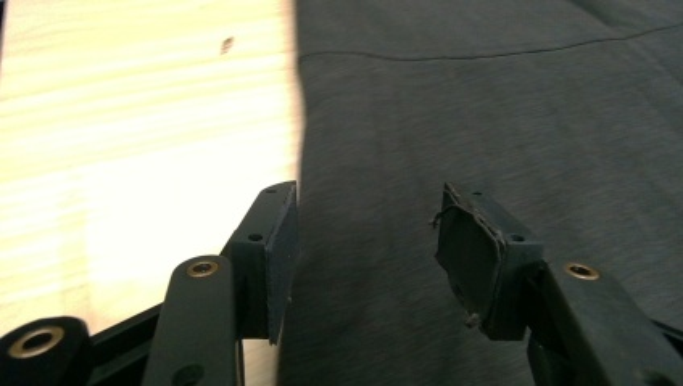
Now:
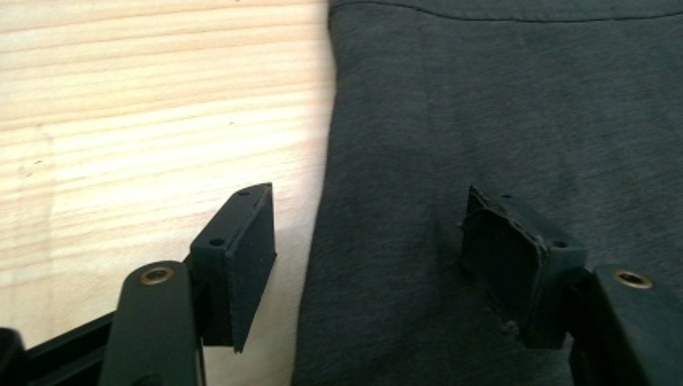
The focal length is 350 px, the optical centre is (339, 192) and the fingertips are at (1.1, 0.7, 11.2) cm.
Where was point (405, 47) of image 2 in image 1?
[357, 87]
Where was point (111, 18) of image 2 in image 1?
[122, 75]
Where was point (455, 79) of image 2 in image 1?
[400, 109]
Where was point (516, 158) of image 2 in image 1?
[449, 168]
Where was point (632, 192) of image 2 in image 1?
[541, 189]
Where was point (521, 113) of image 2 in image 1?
[453, 132]
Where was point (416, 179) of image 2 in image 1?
[368, 190]
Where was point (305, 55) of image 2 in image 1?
[280, 96]
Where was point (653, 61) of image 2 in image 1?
[558, 85]
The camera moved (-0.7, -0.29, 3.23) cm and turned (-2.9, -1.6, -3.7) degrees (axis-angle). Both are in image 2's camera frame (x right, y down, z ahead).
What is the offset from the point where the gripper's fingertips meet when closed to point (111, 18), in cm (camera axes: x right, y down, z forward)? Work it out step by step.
Match in image 1: (122, 75)
Lens distortion: small
Corrected for the turn = (122, 75) rotated by (2.9, 1.6, 3.7) degrees = (140, 43)
Shift in x = 140 - 111 = 29 px
Pixels from centre = 140 - 339 = -199 px
Depth = (focal length * move right - pixels from centre * move ahead) / shift = (350 * (-0.7) - (-199) * 3.23) / 29 = (-245 - (-642.77)) / 29 = 397.77 / 29 = 13.7 cm
Right of the camera = (x - centre x) * depth / focal length = (111 - 339) * 13.7 / 350 = -8.9 cm
Down from the camera = (y - centre y) * depth / focal length = (18 - 192) * 13.7 / 350 = -6.8 cm
From the fingertips = (right, down, depth) - fingertips = (-8.9, -6.8, 13.7) - (1.1, 0.7, 11.2) = (-10.0, -7.5, 2.5) cm
Between the fingers? no
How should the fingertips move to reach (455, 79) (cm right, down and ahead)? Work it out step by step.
Match in image 1: (400, 109)
Lens distortion: small
Corrected for the turn = (400, 109) rotated by (2.9, 1.6, 3.7) degrees = (417, 94)
Shift in x = 417 - 455 = -38 px
Pixels from centre = 417 - 339 = 78 px
Depth = (focal length * move right - pixels from centre * move ahead) / shift = (350 * (-0.7) - 78 * 3.23) / (-38) = (-245 - 251.94) / (-38) = -496.94 / (-38) = 13.1 cm
Right of the camera = (x - centre x) * depth / focal length = (455 - 339) * 13.1 / 350 = 4.3 cm
Down from the camera = (y - centre y) * depth / focal length = (79 - 192) * 13.1 / 350 = -4.2 cm
From the fingertips = (right, down, depth) - fingertips = (4.3, -4.2, 13.1) - (1.1, 0.7, 11.2) = (3.2, -4.9, 1.9) cm
Between the fingers? no
